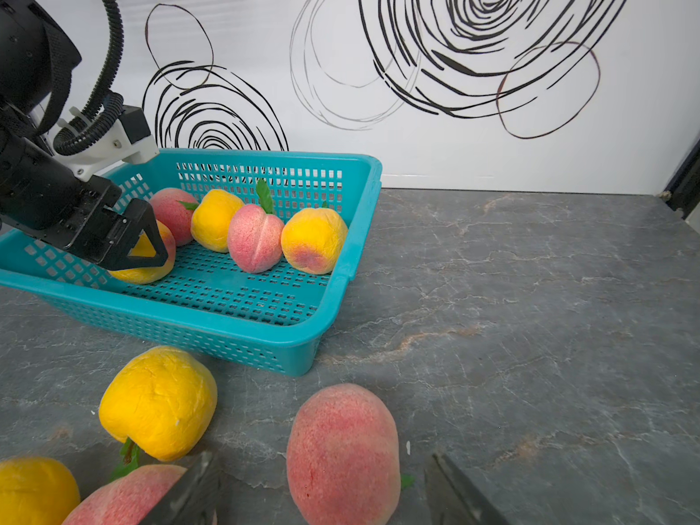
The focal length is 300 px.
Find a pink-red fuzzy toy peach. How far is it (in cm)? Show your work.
Pixel: (342, 445)
Edge pixels: (286, 458), (398, 458)
Apparent size = 398 − 286 = 112 px
Actual size ≈ 6.7 cm
Distance = focal length × actual size ÷ apparent size = 300 × 6.7 ÷ 112 = 17.9 cm
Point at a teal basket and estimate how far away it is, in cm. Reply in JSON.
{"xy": [203, 293], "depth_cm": 36.5}
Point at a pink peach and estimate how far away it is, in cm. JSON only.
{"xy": [170, 212], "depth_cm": 39.3}
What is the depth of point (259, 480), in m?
0.221
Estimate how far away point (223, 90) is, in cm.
53.5
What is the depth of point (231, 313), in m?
0.341
